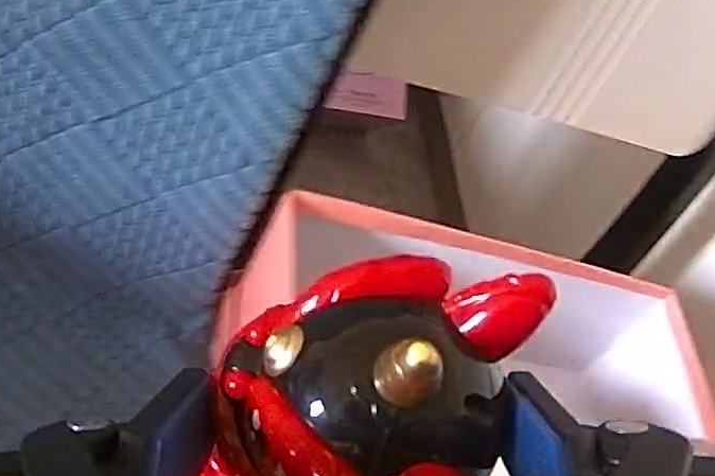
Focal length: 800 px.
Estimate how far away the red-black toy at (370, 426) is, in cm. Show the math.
Real size: about 4.9 cm
Endpoints: (215, 385), (495, 460)
Apparent size = sqrt((495 - 215)^2 + (460 - 385)^2) = 290 px
Depth = focal length * real size / apparent size = 800 * 4.9 / 290 = 13.5 cm
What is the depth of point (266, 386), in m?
0.129
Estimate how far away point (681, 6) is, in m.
0.462
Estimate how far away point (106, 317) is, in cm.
49.1
